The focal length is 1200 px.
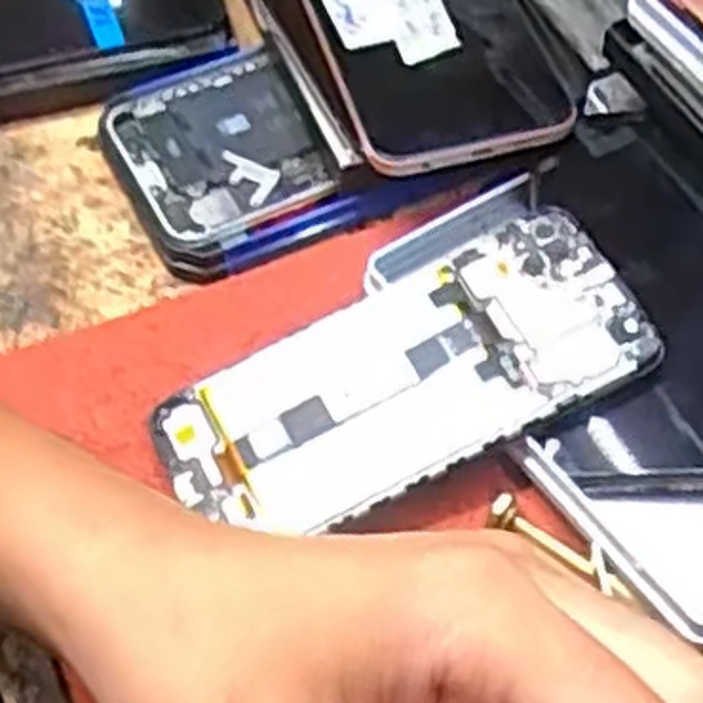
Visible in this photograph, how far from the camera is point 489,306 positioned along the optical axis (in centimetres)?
40.3

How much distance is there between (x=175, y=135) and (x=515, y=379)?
179 millimetres

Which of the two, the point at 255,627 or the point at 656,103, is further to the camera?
the point at 656,103

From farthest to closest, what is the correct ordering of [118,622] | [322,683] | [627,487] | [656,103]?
[656,103] > [627,487] > [118,622] > [322,683]

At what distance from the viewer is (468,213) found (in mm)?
453

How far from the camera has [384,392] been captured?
1.285 feet

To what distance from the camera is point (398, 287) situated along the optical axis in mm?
420

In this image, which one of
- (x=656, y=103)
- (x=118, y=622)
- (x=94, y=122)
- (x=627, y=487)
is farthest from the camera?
(x=94, y=122)

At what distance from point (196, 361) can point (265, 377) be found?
0.104 ft

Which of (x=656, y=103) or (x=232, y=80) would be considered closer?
(x=656, y=103)

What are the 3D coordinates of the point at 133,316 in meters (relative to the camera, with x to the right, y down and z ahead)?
(-0.078, -0.012, 0.440)

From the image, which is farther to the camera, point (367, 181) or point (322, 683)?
point (367, 181)

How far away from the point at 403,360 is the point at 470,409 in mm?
28

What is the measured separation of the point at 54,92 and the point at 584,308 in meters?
0.235

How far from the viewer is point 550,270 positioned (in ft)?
1.335

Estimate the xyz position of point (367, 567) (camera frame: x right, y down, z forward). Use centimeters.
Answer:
(0.3, 4.1, 22.6)

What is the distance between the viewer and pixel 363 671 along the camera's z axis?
0.216 meters

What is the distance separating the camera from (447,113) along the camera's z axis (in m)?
0.444

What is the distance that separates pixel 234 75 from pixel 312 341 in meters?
0.139

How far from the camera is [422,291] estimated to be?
41.1cm

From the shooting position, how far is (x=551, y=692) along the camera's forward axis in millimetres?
208

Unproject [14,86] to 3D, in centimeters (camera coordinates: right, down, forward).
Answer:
(-13.2, -10.3, 49.3)

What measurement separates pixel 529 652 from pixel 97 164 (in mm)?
327
